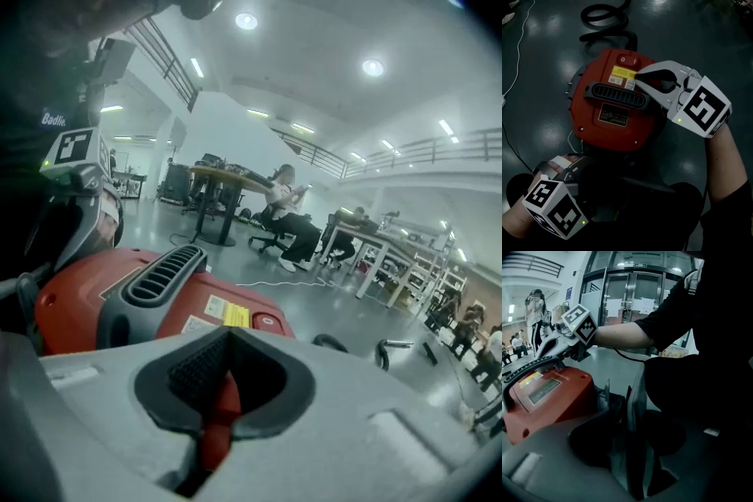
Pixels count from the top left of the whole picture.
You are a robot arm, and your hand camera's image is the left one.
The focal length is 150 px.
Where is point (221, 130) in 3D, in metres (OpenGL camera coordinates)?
(-0.655, 2.983, -3.026)

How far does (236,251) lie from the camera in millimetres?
1593

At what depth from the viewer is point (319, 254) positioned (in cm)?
314.0

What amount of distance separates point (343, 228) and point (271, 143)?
279.6 centimetres

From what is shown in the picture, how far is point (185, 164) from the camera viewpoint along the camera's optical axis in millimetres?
3084

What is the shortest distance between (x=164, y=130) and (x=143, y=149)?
1968mm

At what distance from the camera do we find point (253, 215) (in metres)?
4.087

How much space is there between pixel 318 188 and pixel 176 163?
5185mm

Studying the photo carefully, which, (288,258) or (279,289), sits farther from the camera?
(288,258)

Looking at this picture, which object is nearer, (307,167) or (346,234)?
(346,234)

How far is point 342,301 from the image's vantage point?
4.237 ft

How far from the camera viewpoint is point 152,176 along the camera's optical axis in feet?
9.647

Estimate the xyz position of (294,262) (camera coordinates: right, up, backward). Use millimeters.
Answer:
(510, -130, -1716)

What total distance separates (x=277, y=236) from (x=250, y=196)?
7.613 ft

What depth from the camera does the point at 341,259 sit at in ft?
8.344

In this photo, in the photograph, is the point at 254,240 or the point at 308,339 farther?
the point at 254,240

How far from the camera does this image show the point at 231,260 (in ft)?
4.363
